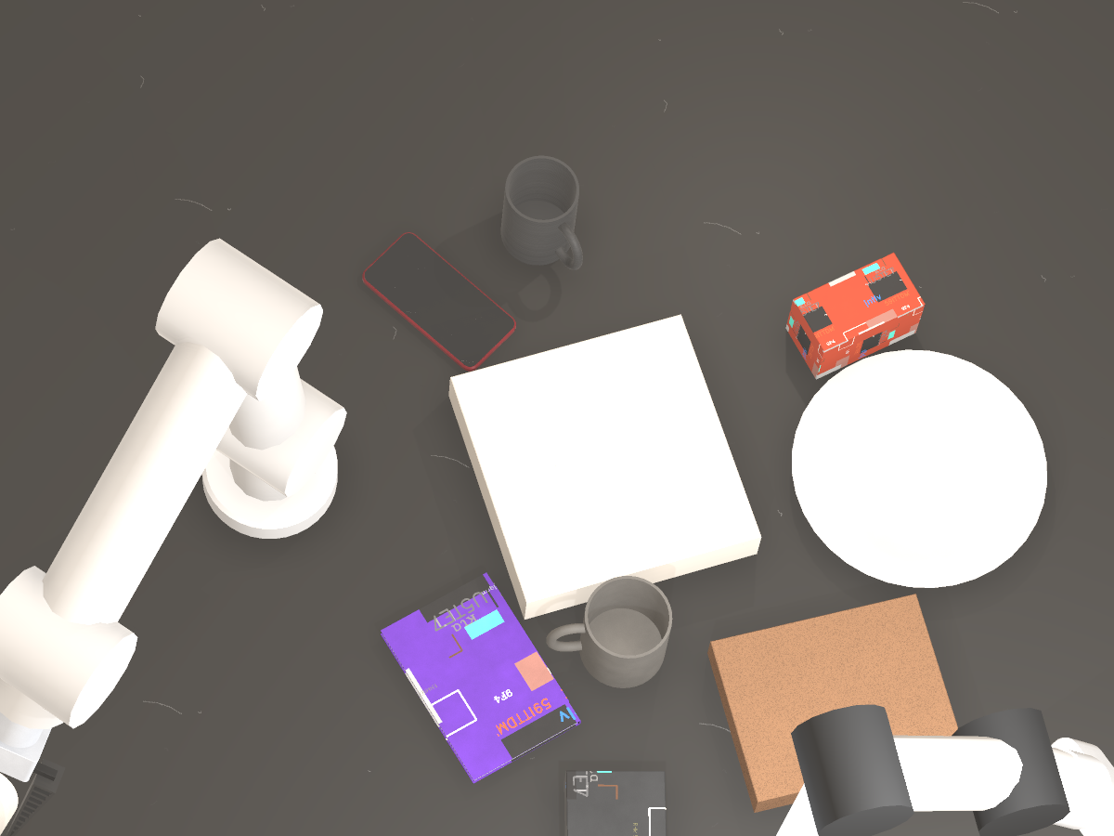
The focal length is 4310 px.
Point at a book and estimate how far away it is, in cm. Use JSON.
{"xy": [480, 677], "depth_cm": 430.4}
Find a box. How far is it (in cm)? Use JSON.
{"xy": [855, 315], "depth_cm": 441.2}
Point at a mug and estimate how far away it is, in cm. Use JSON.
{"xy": [541, 213], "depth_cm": 451.5}
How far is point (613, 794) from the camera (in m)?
4.237
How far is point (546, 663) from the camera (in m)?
4.325
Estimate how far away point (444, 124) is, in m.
4.554
